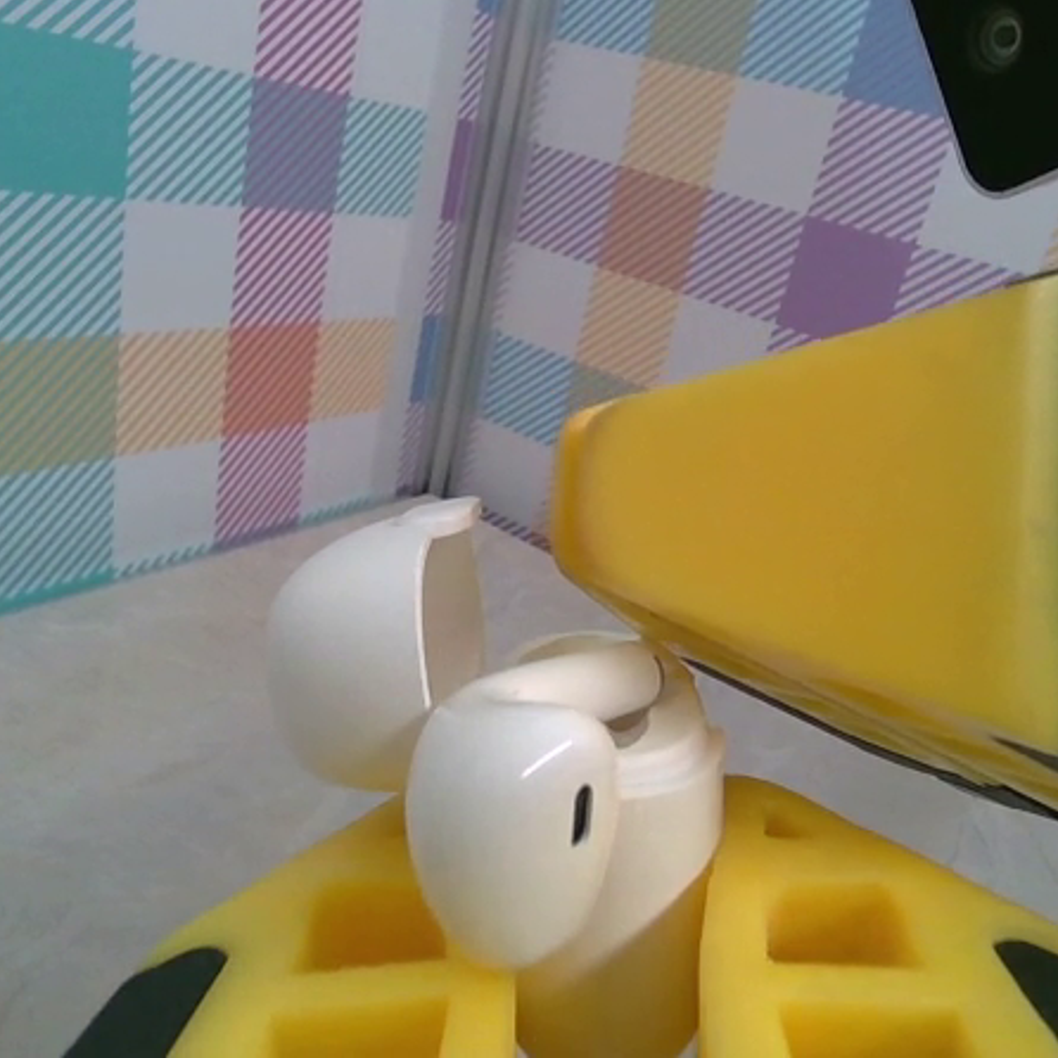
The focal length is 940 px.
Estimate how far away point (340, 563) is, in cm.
7.1
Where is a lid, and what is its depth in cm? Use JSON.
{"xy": [378, 620], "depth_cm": 6.7}
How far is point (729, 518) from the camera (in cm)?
7.0
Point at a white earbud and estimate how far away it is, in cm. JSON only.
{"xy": [513, 760], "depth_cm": 5.9}
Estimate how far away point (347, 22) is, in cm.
67.8
